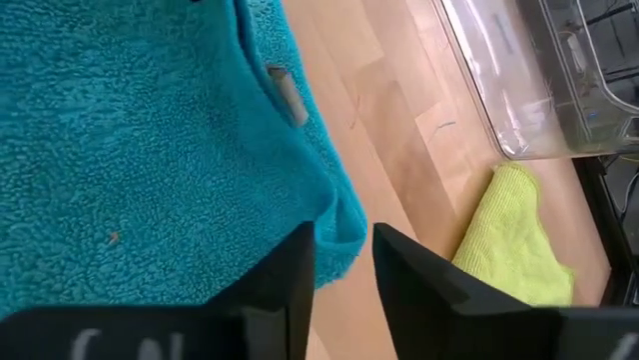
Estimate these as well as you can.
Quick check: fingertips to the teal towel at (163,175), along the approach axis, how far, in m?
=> 0.019m
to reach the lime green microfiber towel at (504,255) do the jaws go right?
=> yes
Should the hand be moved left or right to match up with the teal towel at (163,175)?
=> left
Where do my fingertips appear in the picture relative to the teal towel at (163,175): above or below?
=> below
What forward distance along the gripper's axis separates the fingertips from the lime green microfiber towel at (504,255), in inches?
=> 4.4in
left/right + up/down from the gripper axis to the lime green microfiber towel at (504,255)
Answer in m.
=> right by 0.129m and down by 0.083m
